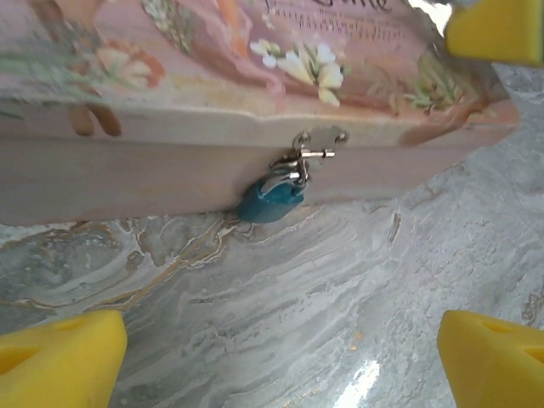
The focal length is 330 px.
1. What lateral correction lines the TCP up with the pink book at 255,68? A rough figure will do. Don't use digits.
One centimetre to the left
2. distance gripper fingertips→the small teal padlock at 270,202? A rough figure will do. Don't use digits.
Seven centimetres
3. Where is the pink book at 255,68 vertically relative to where my hand is pointing, in the wrist camera image? A rough figure will do. Don't use digits.
Six centimetres up
4. How far ahead of the fingertips, along the gripper's axis, is the pink book at 255,68? A rough figure will do. Don't use digits.
Five centimetres
